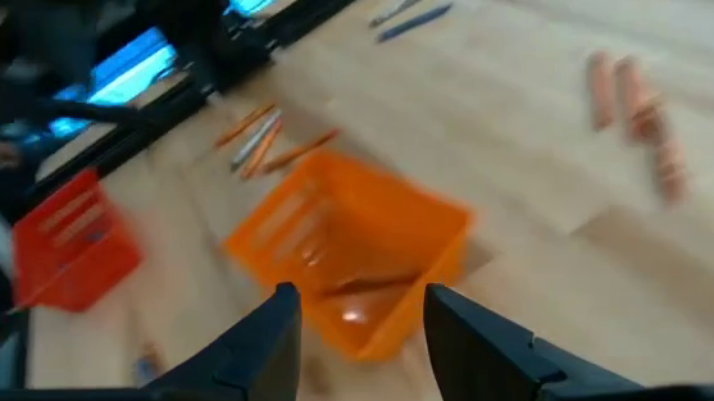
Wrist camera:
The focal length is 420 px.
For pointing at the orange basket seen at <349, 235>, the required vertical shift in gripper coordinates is down.
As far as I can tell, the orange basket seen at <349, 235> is 13.6 inches from the camera.
